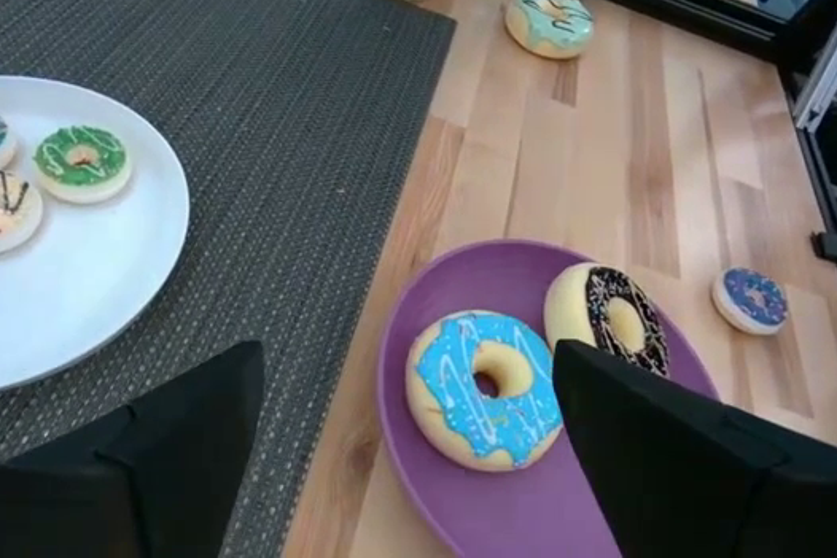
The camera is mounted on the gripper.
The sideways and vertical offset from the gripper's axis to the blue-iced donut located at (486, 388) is 5.1 centimetres to the right and 8.8 centimetres down.
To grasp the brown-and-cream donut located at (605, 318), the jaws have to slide right.
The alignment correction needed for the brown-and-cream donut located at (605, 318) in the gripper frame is 11.4 centimetres to the right and 5.6 centimetres down.
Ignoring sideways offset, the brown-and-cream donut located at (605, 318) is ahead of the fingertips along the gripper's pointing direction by 14.9 centimetres.
